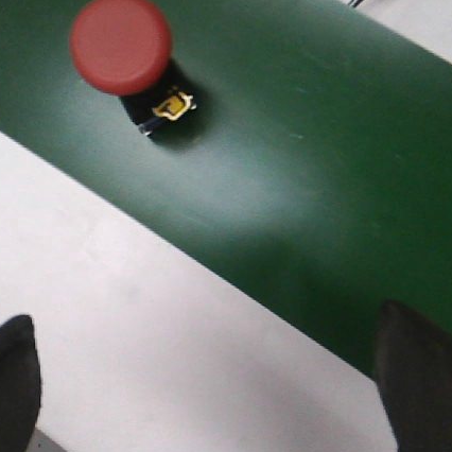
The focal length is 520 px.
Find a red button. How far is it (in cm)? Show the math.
Location: (121, 38)
Edge pixels: (69, 44), (170, 44)
Apparent size = 170 - 69 = 101 px
Actual size ≈ 3.3 cm
Depth = focal length * actual size / apparent size = 520 * 3.3 / 101 = 17.0 cm
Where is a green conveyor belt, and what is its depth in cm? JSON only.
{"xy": [345, 173], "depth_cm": 25.1}
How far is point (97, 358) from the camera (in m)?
0.328
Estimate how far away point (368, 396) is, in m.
0.312
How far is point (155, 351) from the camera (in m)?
0.325
